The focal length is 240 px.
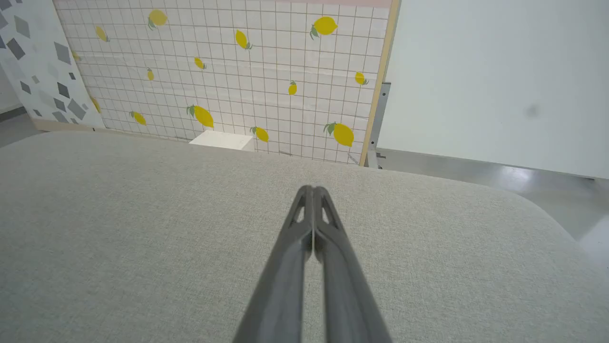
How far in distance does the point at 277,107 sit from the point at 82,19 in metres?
0.841

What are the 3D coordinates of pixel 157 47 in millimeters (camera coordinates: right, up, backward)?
(-559, 464, -871)

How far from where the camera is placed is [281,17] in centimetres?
74.1

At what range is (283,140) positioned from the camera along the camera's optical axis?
0.978 metres

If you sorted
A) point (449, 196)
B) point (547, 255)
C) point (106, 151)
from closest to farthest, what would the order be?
1. point (547, 255)
2. point (449, 196)
3. point (106, 151)

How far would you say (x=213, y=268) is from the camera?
0.791ft

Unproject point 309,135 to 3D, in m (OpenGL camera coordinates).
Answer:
(0.019, 0.141, -0.940)

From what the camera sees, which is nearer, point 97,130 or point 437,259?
point 437,259

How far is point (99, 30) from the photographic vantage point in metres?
0.876

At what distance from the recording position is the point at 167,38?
0.846 metres

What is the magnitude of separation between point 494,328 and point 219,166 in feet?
1.330

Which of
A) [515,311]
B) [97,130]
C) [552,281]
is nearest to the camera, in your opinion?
[515,311]

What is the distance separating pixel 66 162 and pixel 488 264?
2.147ft

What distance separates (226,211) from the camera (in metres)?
0.311

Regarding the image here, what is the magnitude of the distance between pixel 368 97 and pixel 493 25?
477 millimetres

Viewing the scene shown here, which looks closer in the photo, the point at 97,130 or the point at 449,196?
the point at 449,196

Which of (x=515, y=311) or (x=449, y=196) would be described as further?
(x=449, y=196)

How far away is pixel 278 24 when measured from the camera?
754 millimetres

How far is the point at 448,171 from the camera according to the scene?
3.559 ft

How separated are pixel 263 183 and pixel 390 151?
0.863 m

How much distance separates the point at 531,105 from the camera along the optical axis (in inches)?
34.07

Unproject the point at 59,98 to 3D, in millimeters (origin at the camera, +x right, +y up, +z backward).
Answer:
(-1217, 355, -1106)

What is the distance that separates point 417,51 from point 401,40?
0.233 ft
